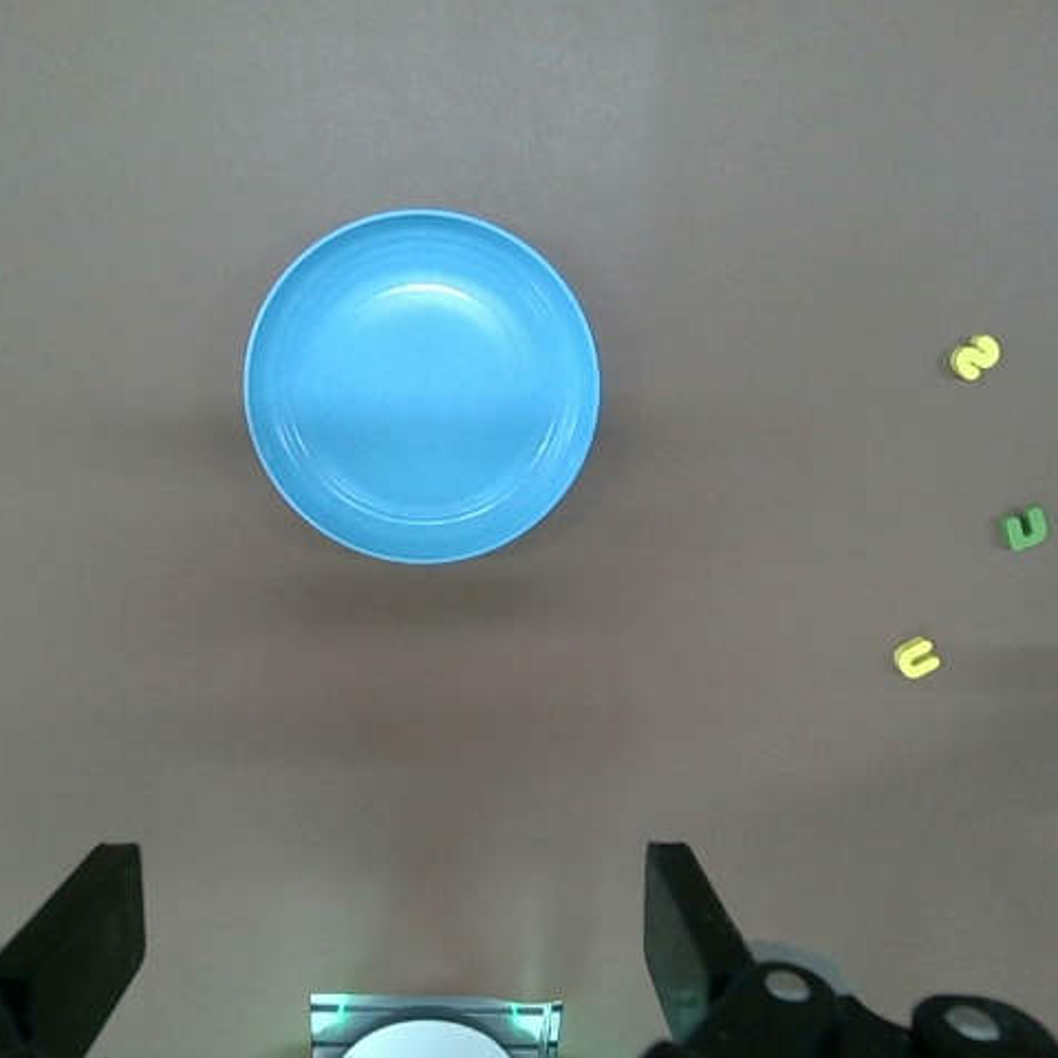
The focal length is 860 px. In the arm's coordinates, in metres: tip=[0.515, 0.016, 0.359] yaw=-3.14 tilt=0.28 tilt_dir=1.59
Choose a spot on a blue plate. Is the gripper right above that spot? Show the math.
Blue plate: at (422, 386)
Where the gripper would land: (427, 427)
Gap right in the image ≈ -0.003 m
Gap up in the image ≈ 0.024 m
Image right, in the arm's axes = (cos(yaw), sin(yaw)) = (cos(-3.14), sin(-3.14)) = (-1.000, -0.002)
Image up, in the arm's axes = (-sin(yaw), cos(yaw)) = (0.002, -1.000)
Move = gap right × image right + gap up × image up = -0.003 × (-1.000, -0.002) + 0.024 × (0.002, -1.000) = (0.003, -0.024) m
Goal = tip + move = (0.515, 0.016) + (0.003, -0.024) = (0.518, -0.008) m
Distance to move = √(0.003² + (-0.024)²) = 0.024 m
Lined up (within 0.02 m)? 0.024 ≥ 0.02, so no
